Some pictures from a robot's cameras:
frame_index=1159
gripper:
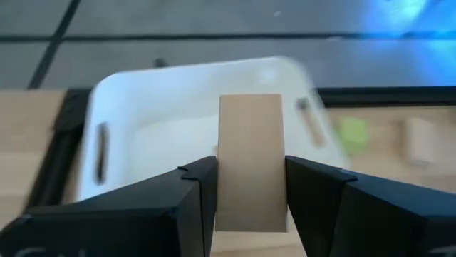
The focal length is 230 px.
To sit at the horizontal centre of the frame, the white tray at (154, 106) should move right.
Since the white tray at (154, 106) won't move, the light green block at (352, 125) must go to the left in the image to meet it.
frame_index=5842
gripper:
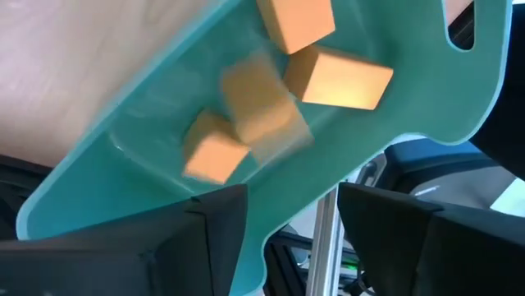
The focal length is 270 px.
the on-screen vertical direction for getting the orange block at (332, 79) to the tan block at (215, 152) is down
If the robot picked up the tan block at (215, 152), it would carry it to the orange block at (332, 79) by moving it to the right in the frame.
